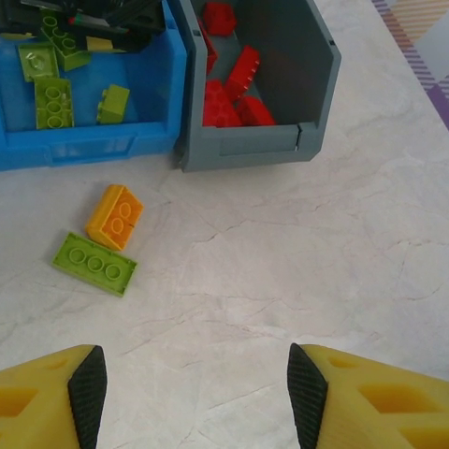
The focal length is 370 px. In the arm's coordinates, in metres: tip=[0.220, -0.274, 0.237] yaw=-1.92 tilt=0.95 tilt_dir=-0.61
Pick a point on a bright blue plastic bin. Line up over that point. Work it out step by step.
Bright blue plastic bin: at (152, 72)
Going straight down, the gripper lands at: (97, 389)
Offset right in the image ≈ 0.011 m
Offset up in the image ≈ 0.255 m
Image right, in the arm's axes = (cos(yaw), sin(yaw)) = (cos(-1.92), sin(-1.92)) = (-0.342, -0.940)
Image up, in the arm's axes = (-sin(yaw), cos(yaw)) = (0.940, -0.342)
Move = offset right × image right + offset up × image up = 0.011 × (-0.342, -0.940) + 0.255 × (0.940, -0.342) = (0.236, -0.098) m
Goal = tip + move = (0.220, -0.274) + (0.236, -0.098) = (0.456, -0.372) m
Length of the move = √(0.236² + (-0.098)²) = 0.256 m
Lined up before the move (within 0.02 m)? 0.256 ≥ 0.02, so no
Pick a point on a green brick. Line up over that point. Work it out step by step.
Green brick: at (81, 257)
Going straight down, the gripper lands at: (97, 389)
Offset right in the image ≈ -0.024 m
Offset up in the image ≈ 0.100 m
Image right, in the arm's axes = (cos(yaw), sin(yaw)) = (cos(-1.92), sin(-1.92)) = (-0.342, -0.940)
Image up, in the arm's axes = (-sin(yaw), cos(yaw)) = (0.940, -0.342)
Move = offset right × image right + offset up × image up = -0.024 × (-0.342, -0.940) + 0.100 × (0.940, -0.342) = (0.102, -0.012) m
Goal = tip + move = (0.220, -0.274) + (0.102, -0.012) = (0.322, -0.286) m
Length of the move = √(0.102² + (-0.012)²) = 0.103 m
Lined up before the move (within 0.02 m)? 0.103 ≥ 0.02, so no
